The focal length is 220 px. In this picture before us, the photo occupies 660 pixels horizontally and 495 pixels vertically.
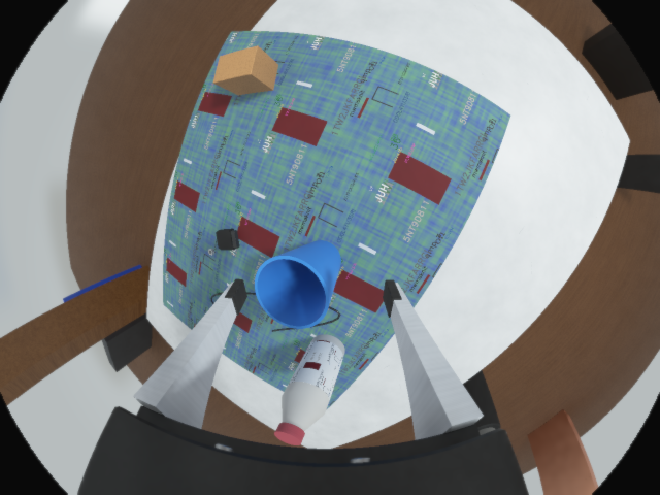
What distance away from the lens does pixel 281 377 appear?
37.2 centimetres

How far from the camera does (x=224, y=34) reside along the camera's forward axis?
759 mm

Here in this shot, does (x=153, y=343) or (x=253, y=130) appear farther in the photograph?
(x=153, y=343)

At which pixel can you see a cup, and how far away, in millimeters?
(298,285), 258 millimeters

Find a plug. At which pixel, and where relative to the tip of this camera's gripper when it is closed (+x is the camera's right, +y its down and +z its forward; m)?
[227,239], offset (-0.140, -0.036, 0.178)

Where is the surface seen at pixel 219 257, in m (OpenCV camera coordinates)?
(-0.179, 0.016, 0.331)

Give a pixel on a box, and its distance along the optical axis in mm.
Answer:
(246, 71), 188 mm

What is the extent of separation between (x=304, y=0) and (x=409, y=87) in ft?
0.757

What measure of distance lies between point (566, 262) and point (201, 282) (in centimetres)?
60.5

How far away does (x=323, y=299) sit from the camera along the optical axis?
22.6cm

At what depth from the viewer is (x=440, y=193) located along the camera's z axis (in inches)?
9.04

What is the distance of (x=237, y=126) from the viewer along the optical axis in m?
0.267

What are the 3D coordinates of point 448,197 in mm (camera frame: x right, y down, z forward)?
(136, -57, 228)

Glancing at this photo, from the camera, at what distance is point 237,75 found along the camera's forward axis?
19.1 centimetres

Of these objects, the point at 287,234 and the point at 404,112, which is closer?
the point at 404,112

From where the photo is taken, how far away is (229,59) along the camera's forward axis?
0.614ft

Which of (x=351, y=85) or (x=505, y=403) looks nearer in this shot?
(x=351, y=85)

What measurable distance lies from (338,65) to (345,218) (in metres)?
0.199

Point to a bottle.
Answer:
(309,388)

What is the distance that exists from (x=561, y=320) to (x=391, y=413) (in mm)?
1216

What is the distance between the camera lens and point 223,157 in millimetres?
285
